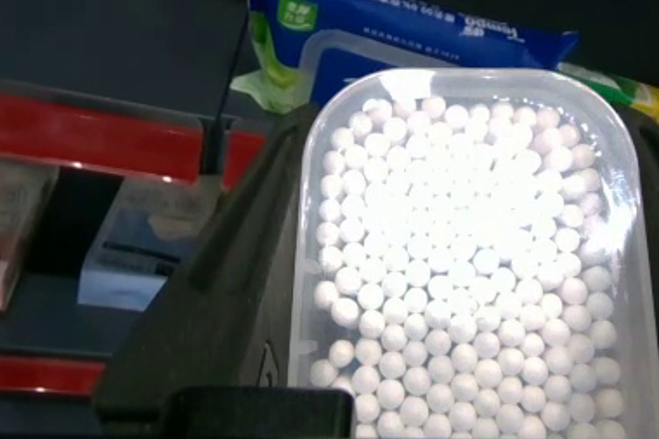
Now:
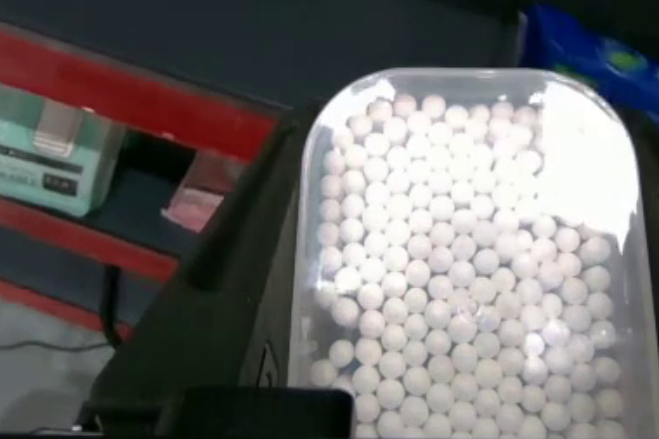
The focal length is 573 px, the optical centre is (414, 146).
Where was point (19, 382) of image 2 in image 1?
out of view
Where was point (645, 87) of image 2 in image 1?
[358, 5]
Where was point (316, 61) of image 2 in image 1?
[51, 40]
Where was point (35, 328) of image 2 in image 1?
out of view
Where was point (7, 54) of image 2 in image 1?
out of view
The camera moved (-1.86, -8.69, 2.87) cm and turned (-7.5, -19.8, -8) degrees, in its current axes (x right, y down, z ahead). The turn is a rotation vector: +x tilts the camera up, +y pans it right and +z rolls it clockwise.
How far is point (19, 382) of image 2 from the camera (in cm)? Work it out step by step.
In image 1: out of view, so can't triangulate
Estimated depth: about 109.8 cm
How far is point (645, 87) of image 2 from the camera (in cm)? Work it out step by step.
In image 1: (358, 5)
Lens distortion: small
Without the rotation = (358, 5) rotated by (7.5, 19.8, 8) degrees = (589, -77)
Parallax in y = -77 - 87 = -164 px
Pixels from centre = -77 - 146 = -223 px
Depth = (focal length * move down - pixels from centre * move ahead) / parallax = (573 * (-8.69) - (-223) * 2.87) / (-164) = (-4979.37 - (-640.01)) / (-164) = -4339.36 / (-164) = 26.5 cm
